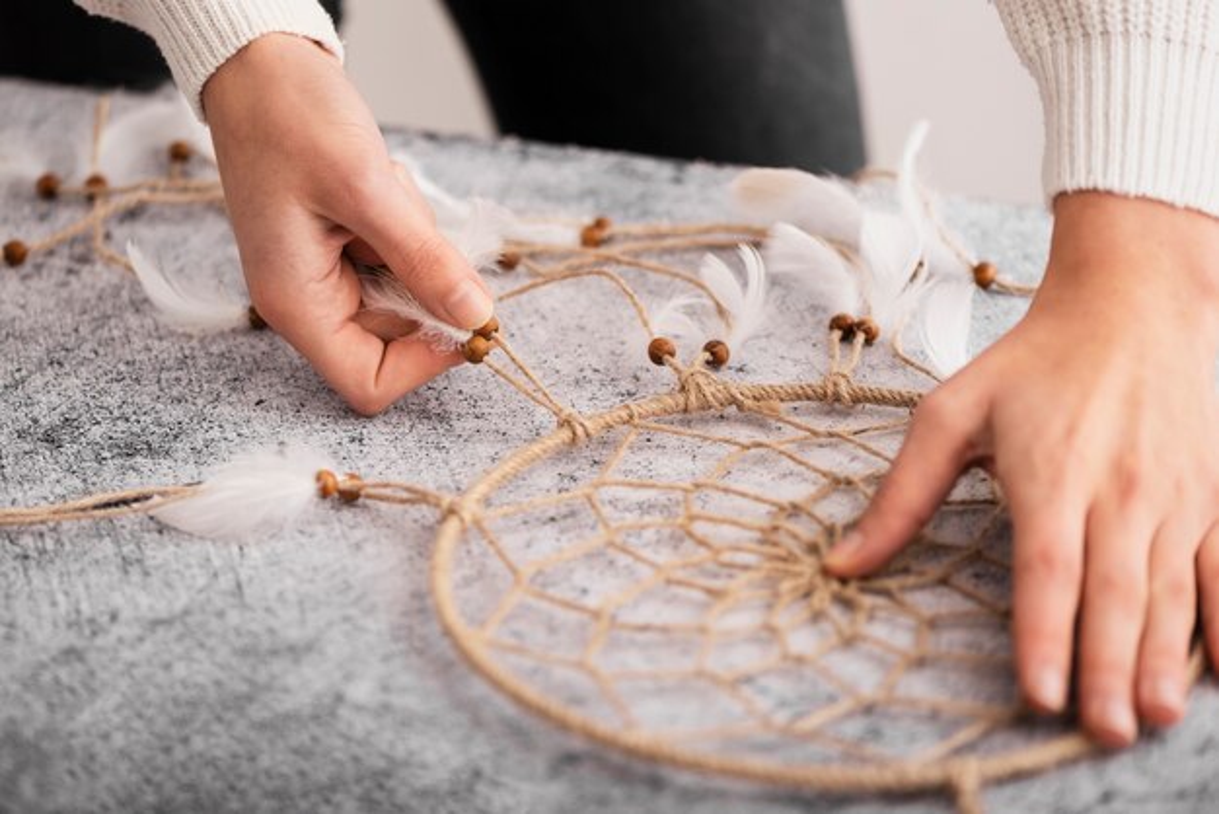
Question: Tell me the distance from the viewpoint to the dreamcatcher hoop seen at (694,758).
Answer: That's 66.1 centimeters.

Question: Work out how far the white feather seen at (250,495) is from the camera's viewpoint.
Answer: Maybe 78.7 centimeters.

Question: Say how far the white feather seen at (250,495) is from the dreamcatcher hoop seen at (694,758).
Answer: Just about 21.7 centimeters.

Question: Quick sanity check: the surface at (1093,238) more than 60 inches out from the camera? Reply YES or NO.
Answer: NO.

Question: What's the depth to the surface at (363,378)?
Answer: Around 85.3 centimeters.

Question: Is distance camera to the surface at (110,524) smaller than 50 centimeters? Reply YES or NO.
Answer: NO.

